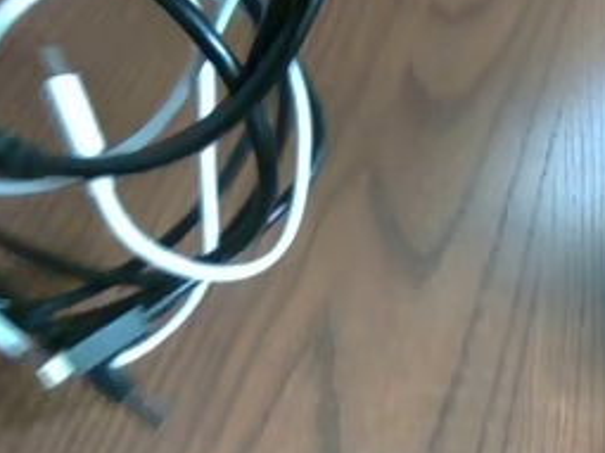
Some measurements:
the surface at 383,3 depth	42.4 centimeters
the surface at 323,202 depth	33.6 centimeters
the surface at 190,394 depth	26.9 centimeters
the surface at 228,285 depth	29.7 centimeters
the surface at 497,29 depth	45.7 centimeters
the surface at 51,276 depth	27.3 centimeters
